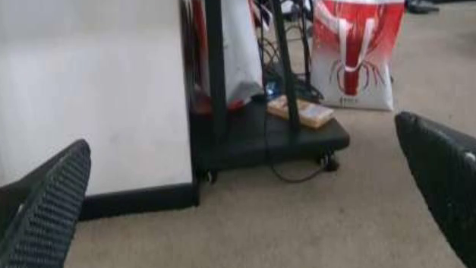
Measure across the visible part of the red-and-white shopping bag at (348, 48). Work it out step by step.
True span: about 26.3 cm
Edges: (312, 47), (392, 51)
Apparent span = sqrt((392 - 312)^2 + (51 - 47)^2) = 80 px
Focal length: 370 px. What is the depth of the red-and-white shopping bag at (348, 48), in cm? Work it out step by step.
Distance = focal length * true span / apparent span = 370 * 26.3 / 80 = 121.6 cm
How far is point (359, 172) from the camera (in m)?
0.994
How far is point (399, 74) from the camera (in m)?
1.640
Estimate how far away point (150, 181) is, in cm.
90.9
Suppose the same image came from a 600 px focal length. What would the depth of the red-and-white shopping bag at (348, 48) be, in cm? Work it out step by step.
Distance = focal length * true span / apparent span = 600 * 26.3 / 80 = 197.2 cm
